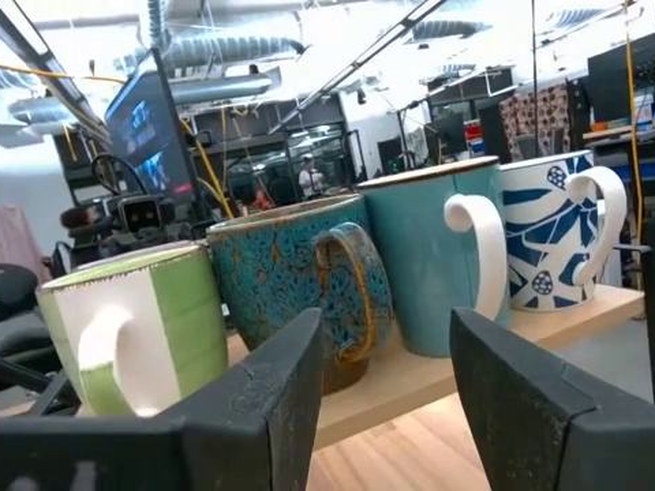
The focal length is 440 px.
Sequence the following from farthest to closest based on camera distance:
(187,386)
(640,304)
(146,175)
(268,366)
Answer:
1. (146,175)
2. (640,304)
3. (187,386)
4. (268,366)

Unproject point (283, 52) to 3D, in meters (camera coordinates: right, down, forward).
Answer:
(-0.431, -1.902, 4.371)

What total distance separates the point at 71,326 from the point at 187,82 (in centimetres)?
510.0

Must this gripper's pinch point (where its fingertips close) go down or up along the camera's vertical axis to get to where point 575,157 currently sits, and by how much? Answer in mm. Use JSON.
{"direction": "up", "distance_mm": 78}

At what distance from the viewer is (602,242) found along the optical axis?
273 mm

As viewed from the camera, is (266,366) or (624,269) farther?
(624,269)

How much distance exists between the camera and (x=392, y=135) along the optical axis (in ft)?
17.184

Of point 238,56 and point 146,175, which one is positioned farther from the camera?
point 238,56

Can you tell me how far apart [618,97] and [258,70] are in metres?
3.651

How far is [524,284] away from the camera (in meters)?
0.297

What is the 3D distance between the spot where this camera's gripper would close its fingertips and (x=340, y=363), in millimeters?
150

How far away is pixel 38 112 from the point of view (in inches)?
174.21

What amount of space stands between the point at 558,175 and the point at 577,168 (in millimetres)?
15

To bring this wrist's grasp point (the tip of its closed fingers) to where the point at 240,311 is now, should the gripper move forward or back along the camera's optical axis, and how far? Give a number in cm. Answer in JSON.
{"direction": "forward", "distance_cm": 13.9}

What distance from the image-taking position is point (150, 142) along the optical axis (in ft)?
3.919

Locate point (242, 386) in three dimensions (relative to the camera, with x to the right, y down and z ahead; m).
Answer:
(-0.013, 0.021, 0.066)

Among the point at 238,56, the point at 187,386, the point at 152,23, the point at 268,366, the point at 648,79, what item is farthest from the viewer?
the point at 238,56

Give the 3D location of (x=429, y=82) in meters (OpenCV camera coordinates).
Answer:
(1.204, -1.923, 5.145)

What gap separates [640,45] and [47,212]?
497.4cm

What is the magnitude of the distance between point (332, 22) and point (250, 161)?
1.739 meters

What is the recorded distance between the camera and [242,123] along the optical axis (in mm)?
5227

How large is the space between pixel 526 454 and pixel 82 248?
1.815ft

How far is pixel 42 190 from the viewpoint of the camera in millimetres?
4450

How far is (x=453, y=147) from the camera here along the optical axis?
14.483 feet

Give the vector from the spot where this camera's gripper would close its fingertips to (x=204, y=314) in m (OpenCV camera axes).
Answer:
(-0.082, 0.018, 0.131)

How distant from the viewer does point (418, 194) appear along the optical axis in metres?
0.256

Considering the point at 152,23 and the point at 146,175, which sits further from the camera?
the point at 152,23
